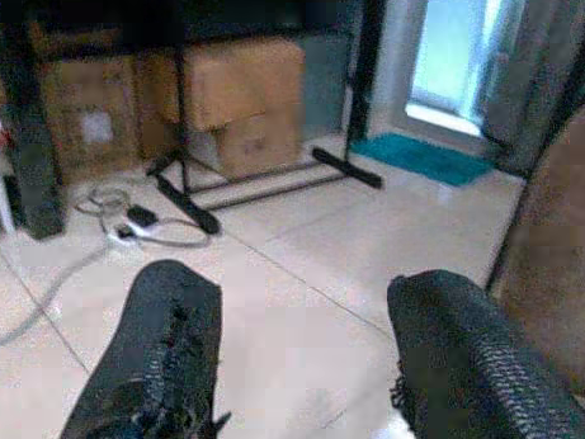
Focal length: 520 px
whats closer to the camera the spot at pixel <157, 226> or the spot at pixel <330, 298>
spot at pixel <330, 298>
Which one is deeper in the image, the spot at pixel <17, 123> or the spot at pixel <527, 236>?
spot at pixel <17, 123>
Would the spot at pixel <211, 236> be more than 3m from the camera in this shot?
no
